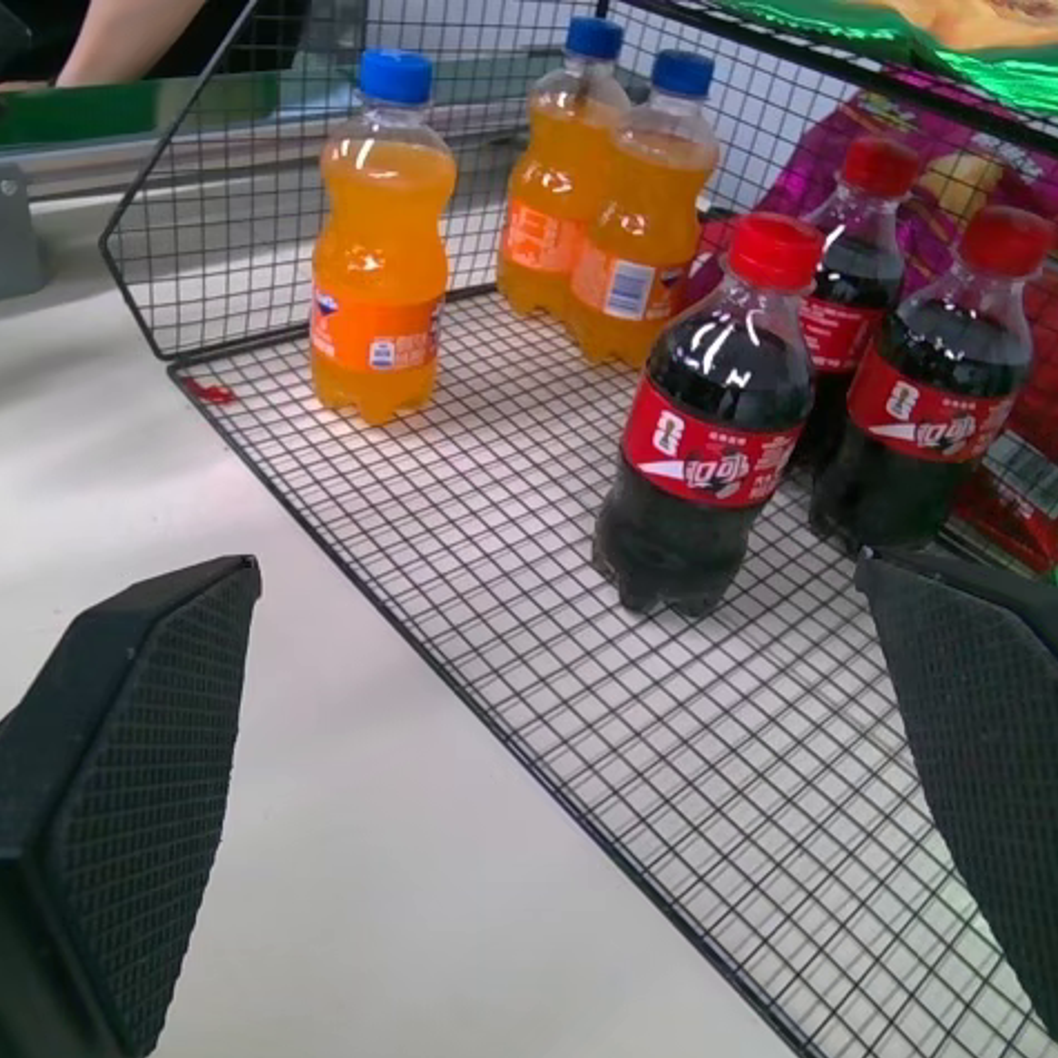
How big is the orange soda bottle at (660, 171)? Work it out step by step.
Physical size ~ 15.2 cm
Edge pixels: (606, 358), (694, 55)
Size in pixels = sqrt((694 - 606)**2 + (358 - 55)**2) = 316 px
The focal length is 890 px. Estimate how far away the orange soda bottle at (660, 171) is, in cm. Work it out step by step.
Distance = focal length * physical size / size in pixels = 890 * 15.2 / 316 = 42.8 cm
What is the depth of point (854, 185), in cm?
36.4
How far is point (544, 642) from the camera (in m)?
0.34
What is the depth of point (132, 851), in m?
0.07
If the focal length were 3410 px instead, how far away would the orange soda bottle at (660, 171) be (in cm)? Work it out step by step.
Distance = focal length * physical size / size in pixels = 3410 * 15.2 / 316 = 164.0 cm
